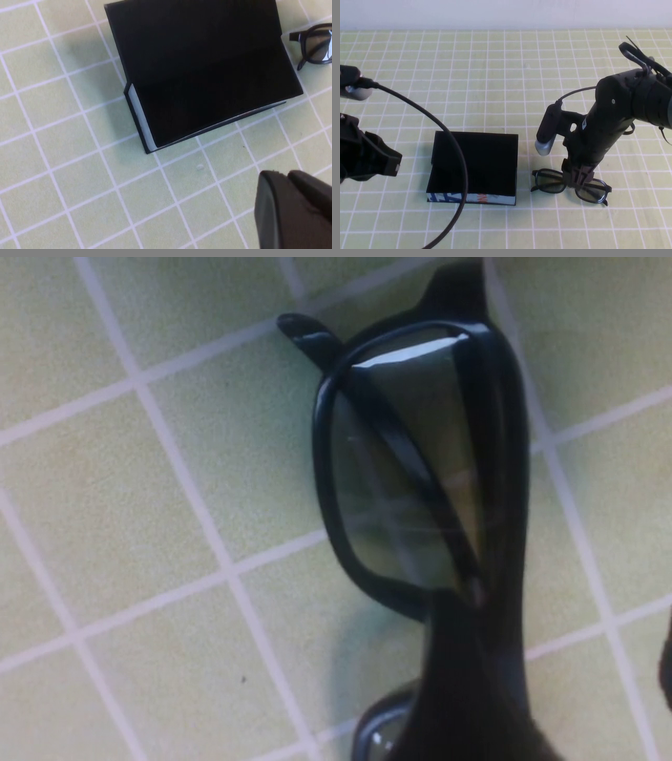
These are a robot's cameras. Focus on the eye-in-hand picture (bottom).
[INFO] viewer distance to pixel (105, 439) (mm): 142
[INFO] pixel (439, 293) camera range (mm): 136
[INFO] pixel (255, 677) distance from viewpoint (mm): 157
